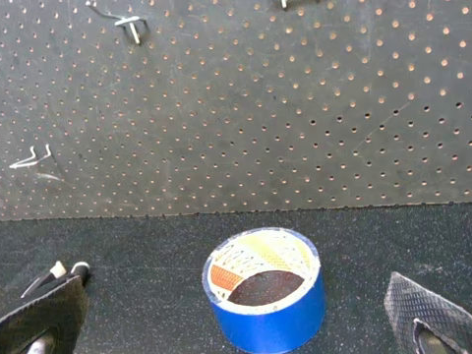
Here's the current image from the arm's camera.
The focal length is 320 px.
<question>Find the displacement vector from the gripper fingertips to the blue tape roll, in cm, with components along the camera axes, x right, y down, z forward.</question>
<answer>(2.3, 7.1, 11.9)</answer>
